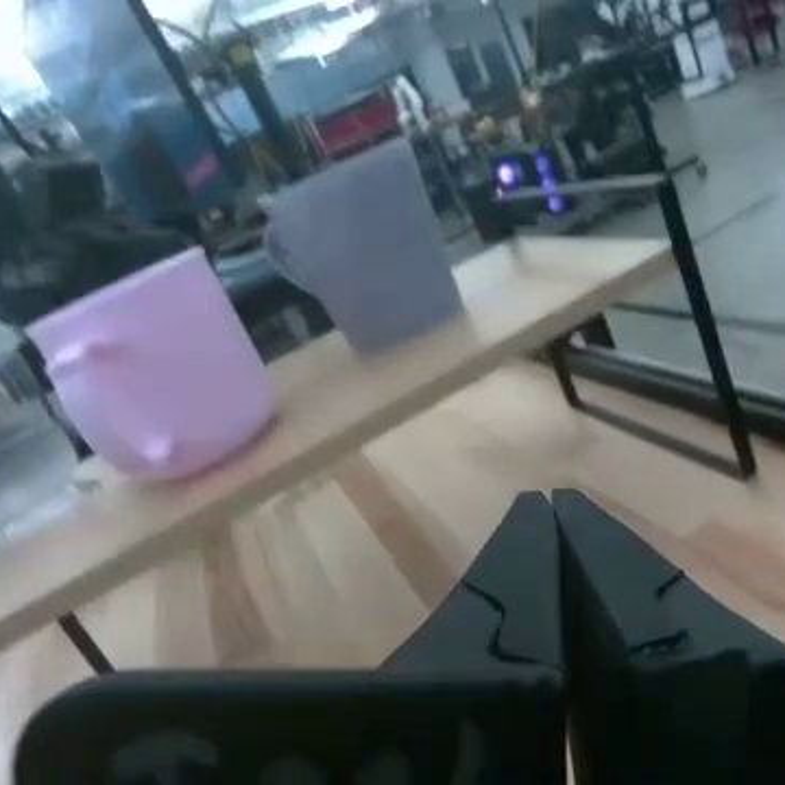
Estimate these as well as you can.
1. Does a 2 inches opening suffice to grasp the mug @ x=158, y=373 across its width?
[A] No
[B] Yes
A
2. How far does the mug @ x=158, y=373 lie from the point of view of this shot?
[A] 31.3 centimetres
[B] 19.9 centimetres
A
